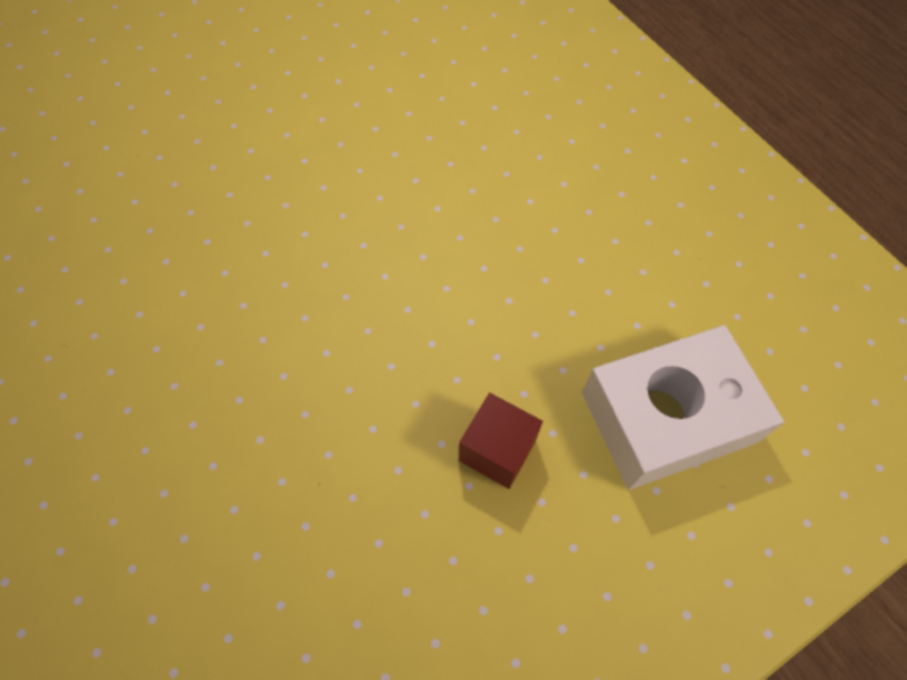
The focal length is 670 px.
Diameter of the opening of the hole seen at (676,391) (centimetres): 3.1
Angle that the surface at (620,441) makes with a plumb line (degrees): 1
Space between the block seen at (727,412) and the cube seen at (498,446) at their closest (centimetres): 3.6
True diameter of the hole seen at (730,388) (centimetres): 1.2
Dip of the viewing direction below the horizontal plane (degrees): 63
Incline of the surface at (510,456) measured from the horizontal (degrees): 1
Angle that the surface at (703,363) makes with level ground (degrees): 0
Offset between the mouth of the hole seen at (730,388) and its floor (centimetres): 0.3
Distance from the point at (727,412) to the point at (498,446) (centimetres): 12.2
